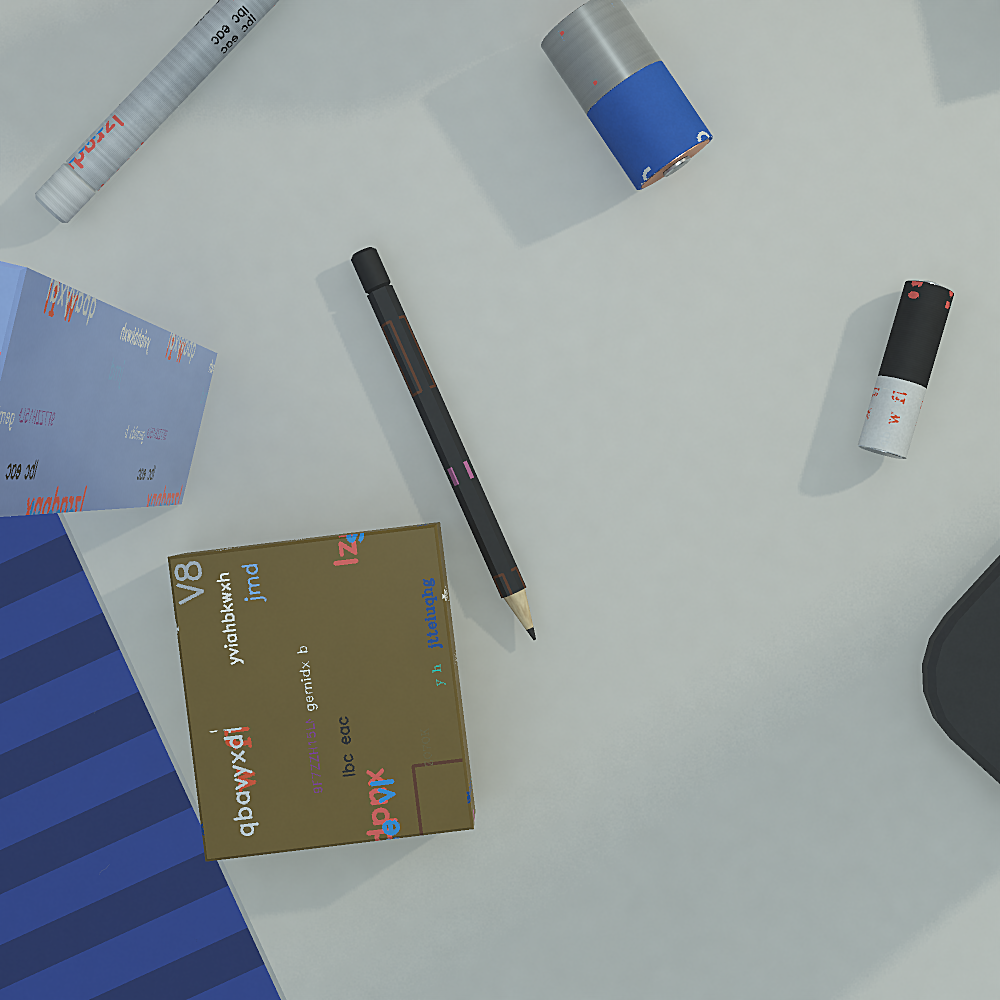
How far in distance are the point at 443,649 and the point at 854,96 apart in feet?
0.661

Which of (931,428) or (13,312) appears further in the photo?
(931,428)

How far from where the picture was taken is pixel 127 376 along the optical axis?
0.382m

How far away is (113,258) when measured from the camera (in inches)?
19.05

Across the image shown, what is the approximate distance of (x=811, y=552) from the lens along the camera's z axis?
19.07 inches

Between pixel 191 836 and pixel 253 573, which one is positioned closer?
pixel 253 573

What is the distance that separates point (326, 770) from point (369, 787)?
13 millimetres

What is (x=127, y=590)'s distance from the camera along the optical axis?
485 mm

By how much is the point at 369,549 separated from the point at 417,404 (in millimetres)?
48

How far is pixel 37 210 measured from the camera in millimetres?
484

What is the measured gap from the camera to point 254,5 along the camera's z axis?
0.472m

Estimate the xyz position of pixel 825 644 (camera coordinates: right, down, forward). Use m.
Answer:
(0.096, 0.043, 0.485)

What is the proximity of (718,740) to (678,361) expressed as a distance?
0.112m

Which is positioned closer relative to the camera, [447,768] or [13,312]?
[13,312]

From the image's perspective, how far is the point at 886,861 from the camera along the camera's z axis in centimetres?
48.5

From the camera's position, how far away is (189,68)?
18.57 inches

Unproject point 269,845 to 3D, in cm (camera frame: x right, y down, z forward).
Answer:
(-6.4, 9.6, 45.9)
